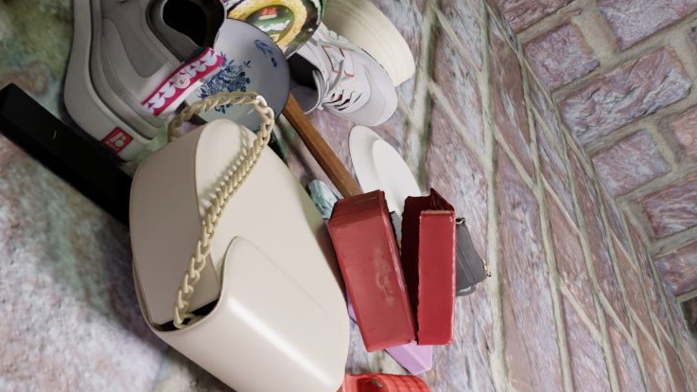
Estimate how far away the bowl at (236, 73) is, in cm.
81.7
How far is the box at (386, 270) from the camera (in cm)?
79.8
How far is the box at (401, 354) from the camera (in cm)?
95.5
